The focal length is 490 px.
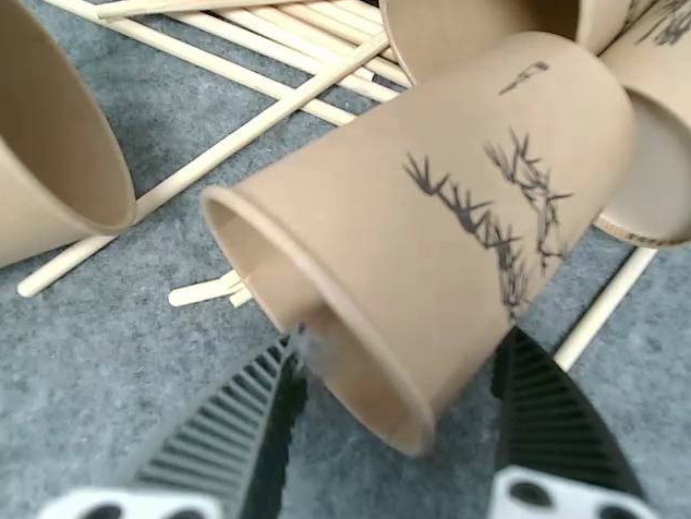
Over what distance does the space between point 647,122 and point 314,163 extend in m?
0.092

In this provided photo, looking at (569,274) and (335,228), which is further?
(569,274)

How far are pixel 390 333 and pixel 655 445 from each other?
125 mm

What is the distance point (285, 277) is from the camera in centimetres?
13.9

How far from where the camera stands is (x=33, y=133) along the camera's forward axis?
0.481 feet

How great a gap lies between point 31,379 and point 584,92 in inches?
6.78

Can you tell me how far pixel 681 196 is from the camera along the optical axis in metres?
0.133

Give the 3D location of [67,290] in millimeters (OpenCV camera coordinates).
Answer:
(-89, 10, 158)

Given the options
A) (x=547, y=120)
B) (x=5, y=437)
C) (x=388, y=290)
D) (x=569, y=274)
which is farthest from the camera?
(x=569, y=274)

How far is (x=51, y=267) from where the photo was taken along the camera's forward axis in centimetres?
15.5

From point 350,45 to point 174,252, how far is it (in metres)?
0.102

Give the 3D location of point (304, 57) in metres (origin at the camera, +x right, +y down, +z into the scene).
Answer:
(-0.015, -0.075, 0.183)

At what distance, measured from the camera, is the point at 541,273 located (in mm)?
105

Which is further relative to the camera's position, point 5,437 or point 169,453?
point 5,437

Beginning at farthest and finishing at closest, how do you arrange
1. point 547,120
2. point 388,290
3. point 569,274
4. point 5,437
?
point 569,274
point 5,437
point 547,120
point 388,290

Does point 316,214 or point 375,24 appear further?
point 375,24

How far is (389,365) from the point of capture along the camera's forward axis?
82 mm

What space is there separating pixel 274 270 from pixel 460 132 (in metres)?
0.064

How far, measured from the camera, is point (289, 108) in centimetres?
17.6

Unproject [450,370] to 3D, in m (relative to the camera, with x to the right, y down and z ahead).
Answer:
(0.019, 0.020, 0.090)

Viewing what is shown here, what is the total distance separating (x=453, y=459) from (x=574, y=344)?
0.177ft

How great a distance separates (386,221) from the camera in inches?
3.43

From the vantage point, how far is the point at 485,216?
95mm
